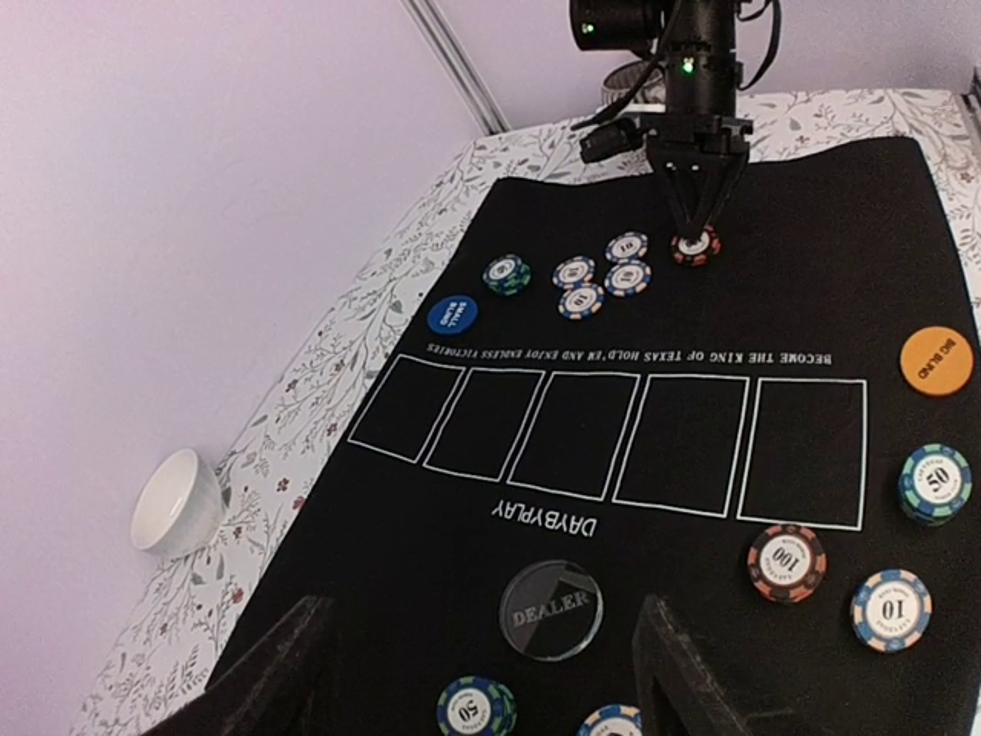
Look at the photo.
hand lateral shift for the blue chip at pixel (454,315) = 31 millimeters left.
hand lateral shift for the orange disc = 271 millimeters right.
forward gap from the jaw tips along the tool axis to the blue chip at pixel (454,315) = 395 millimeters.
end effector approach offset of the orange disc = 150 millimeters.
